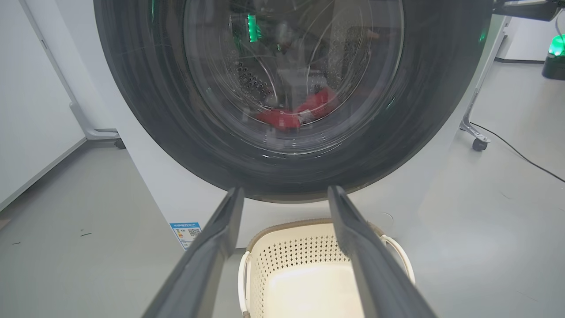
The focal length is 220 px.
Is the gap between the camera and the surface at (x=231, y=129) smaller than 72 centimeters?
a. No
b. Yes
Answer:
b
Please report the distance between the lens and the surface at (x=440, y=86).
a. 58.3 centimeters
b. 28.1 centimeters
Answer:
b
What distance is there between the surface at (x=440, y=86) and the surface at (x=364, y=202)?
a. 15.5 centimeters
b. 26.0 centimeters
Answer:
b
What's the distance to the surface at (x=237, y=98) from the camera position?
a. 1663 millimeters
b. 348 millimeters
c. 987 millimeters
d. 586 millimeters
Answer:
b
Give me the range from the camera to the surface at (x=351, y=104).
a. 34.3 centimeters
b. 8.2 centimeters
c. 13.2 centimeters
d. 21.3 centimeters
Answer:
a
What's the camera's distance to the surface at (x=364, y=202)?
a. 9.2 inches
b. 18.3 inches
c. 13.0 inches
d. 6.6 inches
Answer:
b
